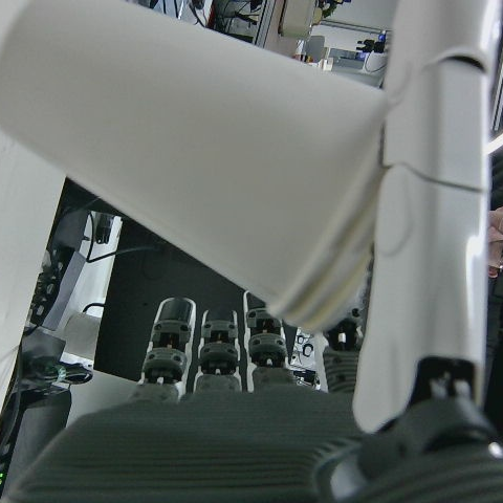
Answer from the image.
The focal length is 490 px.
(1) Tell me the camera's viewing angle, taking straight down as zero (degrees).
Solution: 84°
